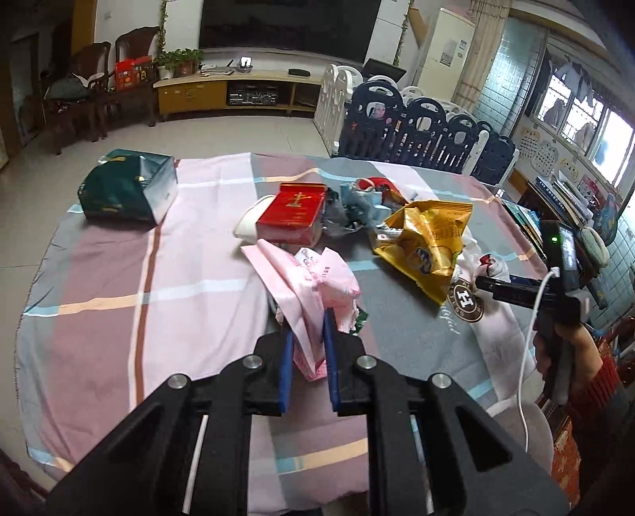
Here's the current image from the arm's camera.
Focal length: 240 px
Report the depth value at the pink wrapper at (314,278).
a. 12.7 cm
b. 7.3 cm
a.
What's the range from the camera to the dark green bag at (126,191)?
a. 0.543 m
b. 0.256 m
b.
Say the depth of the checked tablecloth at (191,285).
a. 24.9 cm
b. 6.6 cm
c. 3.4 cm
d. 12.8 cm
a.
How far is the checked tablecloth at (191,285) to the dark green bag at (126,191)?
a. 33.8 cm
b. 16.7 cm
b.
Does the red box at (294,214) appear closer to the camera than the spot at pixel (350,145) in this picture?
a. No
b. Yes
b.
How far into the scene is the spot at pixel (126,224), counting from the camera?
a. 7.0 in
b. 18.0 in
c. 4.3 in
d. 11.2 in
d.
